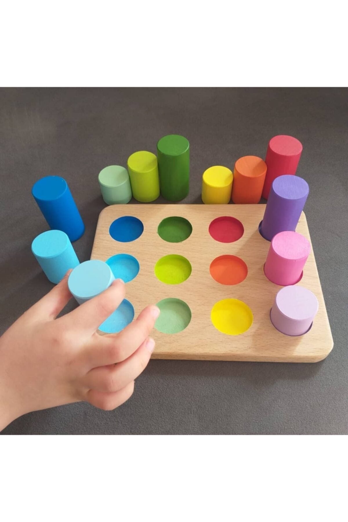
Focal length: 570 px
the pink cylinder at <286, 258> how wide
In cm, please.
It measures about 3.0 cm.
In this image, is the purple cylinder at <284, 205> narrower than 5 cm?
Yes
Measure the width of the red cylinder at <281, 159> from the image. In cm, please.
roughly 3.0 cm
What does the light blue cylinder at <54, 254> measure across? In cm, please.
The light blue cylinder at <54, 254>: about 3.1 cm.
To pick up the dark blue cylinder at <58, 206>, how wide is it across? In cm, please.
Roughly 2.9 cm.
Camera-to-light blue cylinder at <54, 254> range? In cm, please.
Around 45.4 cm.
